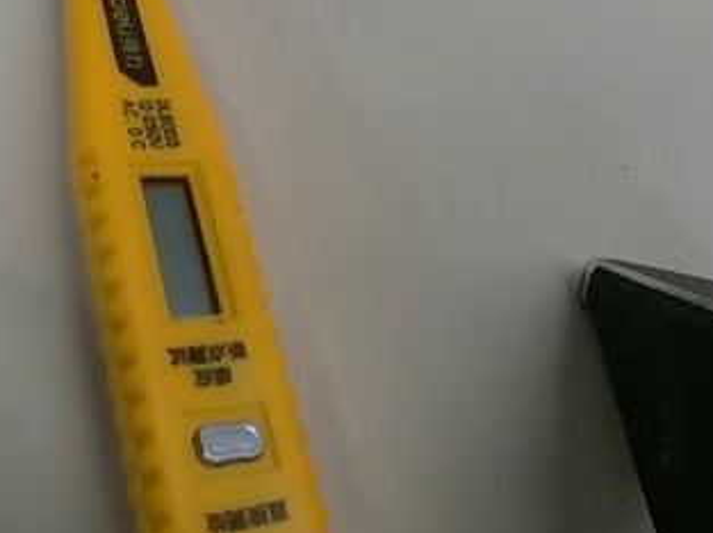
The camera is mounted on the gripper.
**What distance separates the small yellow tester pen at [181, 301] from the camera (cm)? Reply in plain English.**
The small yellow tester pen at [181, 301] appears at a camera distance of 8.7 cm.

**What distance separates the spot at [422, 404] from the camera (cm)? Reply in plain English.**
The spot at [422, 404] appears at a camera distance of 10.0 cm.

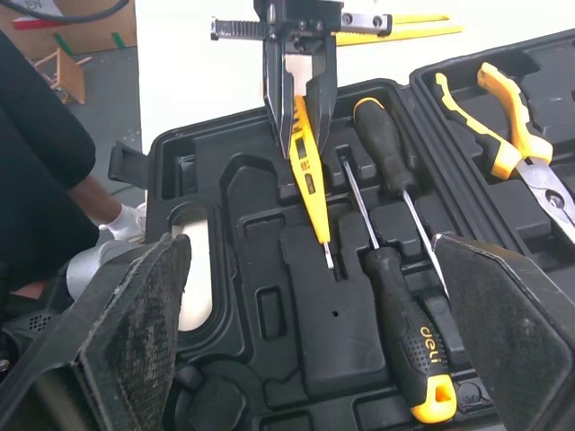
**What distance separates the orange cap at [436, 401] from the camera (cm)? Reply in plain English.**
The orange cap at [436, 401] appears at a camera distance of 15.8 cm.

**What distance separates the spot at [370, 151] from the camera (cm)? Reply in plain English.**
The spot at [370, 151] appears at a camera distance of 24.1 cm.

